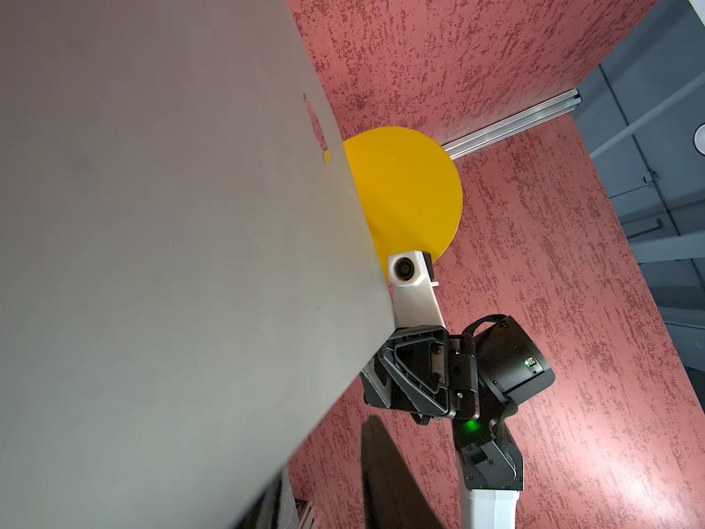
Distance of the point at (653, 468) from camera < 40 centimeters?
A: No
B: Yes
A
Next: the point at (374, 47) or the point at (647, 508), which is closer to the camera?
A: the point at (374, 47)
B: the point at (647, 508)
A
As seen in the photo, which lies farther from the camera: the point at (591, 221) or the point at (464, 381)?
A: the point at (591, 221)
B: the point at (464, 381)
A
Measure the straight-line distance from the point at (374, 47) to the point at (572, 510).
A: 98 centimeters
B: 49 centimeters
A
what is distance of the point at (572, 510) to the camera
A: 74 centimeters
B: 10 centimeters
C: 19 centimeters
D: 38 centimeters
A
